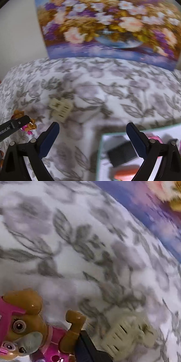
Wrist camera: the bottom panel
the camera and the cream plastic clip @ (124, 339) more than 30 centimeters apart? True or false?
false
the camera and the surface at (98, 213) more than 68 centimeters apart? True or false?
false
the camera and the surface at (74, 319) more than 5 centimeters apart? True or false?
true
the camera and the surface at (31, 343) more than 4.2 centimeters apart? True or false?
true
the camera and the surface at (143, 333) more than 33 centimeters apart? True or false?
false
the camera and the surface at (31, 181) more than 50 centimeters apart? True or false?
false
